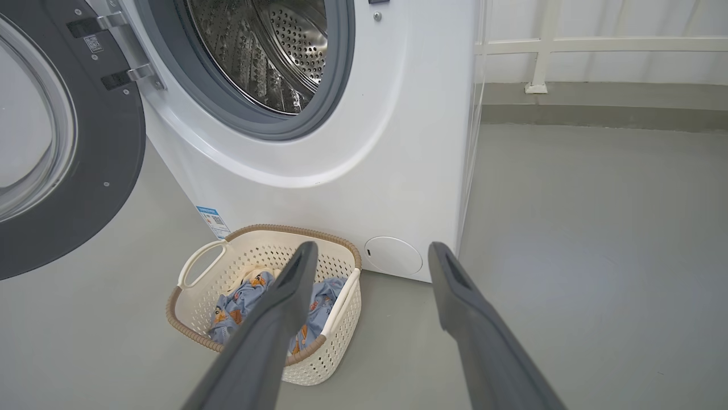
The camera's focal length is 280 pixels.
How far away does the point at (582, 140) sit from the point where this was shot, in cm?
82.9
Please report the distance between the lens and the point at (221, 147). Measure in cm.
49.7
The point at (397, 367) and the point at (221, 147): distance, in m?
0.465
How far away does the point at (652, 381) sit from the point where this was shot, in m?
0.353
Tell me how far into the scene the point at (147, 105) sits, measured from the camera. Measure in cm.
47.1
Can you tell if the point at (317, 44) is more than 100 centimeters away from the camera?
no
